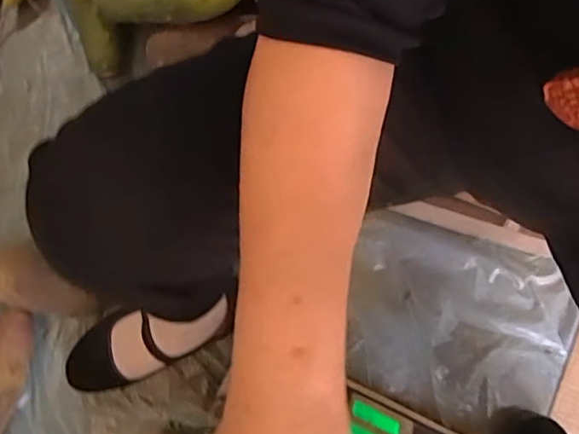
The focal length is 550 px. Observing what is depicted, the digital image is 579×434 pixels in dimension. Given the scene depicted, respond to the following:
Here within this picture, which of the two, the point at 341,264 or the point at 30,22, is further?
the point at 30,22

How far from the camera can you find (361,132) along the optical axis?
25.1 cm

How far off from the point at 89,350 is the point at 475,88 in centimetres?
54.5

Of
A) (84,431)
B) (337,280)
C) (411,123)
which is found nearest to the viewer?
(337,280)

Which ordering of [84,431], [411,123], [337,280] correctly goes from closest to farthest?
[337,280]
[411,123]
[84,431]

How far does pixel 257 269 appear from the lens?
0.23 meters

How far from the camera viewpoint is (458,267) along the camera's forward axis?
732mm

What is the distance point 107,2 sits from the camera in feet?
2.23

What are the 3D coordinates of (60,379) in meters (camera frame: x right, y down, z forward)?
(-0.294, 0.206, 0.704)

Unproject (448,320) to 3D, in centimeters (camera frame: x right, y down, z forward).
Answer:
(20.0, 12.9, 73.2)

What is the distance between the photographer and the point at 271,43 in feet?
0.81

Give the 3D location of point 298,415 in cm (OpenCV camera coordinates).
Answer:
(0.3, 7.2, 20.7)

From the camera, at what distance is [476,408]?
719mm

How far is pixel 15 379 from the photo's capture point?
65.4 cm

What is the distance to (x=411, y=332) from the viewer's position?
72.6cm

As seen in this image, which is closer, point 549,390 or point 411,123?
point 411,123

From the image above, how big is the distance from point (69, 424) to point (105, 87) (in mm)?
437

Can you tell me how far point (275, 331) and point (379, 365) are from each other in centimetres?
52.6

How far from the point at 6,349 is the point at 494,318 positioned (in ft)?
1.97

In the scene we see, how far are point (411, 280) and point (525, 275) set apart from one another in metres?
0.15

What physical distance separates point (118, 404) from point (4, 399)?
0.13m

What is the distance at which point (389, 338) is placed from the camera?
0.72m
